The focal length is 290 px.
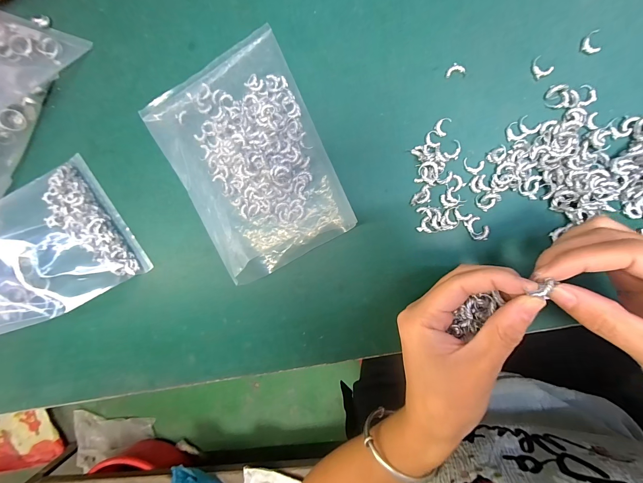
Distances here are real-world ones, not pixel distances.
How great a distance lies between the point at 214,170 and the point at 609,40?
33.3 centimetres

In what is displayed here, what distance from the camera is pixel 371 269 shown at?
25.5cm

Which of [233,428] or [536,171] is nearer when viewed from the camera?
[536,171]

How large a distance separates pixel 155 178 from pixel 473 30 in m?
0.316

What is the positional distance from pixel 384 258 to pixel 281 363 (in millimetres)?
142

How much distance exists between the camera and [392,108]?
24.6 cm

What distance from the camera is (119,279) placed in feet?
0.959

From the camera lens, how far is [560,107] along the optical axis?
0.222 metres

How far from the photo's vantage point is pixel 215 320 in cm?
28.7

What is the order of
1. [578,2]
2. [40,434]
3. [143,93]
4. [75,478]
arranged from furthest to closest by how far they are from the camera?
[40,434] → [75,478] → [143,93] → [578,2]

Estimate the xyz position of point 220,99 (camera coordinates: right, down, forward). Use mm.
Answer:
(-95, -133, 268)

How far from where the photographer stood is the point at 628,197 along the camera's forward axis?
0.709 ft

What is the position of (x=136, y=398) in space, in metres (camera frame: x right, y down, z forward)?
(-0.771, 0.652, 1.186)

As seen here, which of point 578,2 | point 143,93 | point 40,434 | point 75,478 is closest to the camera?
point 578,2

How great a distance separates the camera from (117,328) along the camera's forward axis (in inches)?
12.10

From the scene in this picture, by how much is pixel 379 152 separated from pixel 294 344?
0.633 feet

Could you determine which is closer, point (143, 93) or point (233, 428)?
point (143, 93)

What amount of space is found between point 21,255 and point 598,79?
489 mm

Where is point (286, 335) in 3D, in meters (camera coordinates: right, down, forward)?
(-0.034, 0.090, 0.274)

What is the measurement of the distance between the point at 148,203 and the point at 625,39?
42.6 cm

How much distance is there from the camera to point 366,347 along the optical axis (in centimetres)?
26.1

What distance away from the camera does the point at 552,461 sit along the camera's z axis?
20.2 centimetres

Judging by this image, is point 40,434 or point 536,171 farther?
point 40,434
